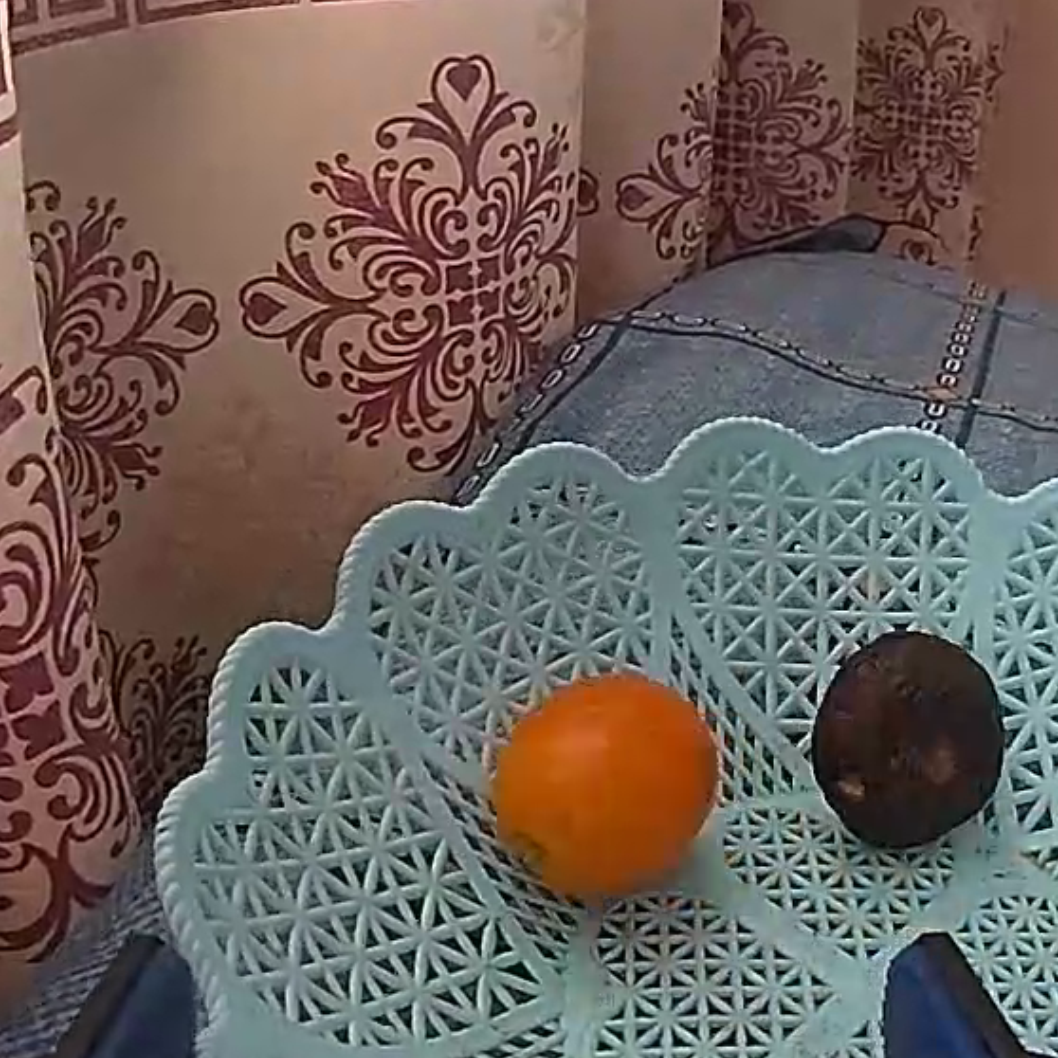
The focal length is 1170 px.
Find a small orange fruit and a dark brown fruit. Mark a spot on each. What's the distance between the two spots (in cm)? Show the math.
Small orange fruit: pixel (611, 768), depth ≈ 19.4 cm
Dark brown fruit: pixel (905, 751), depth ≈ 21.2 cm
Gap in the image plane ≈ 5.7 cm
Depth gap = 21.2 − 19.4 = 1.8 cm
Distance = √(gap in the image plane² + depth gap²) = √(5.7² + 1.8²) = 6.0 cm
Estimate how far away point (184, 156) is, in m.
0.312
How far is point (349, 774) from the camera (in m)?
0.193
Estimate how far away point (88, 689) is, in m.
0.210
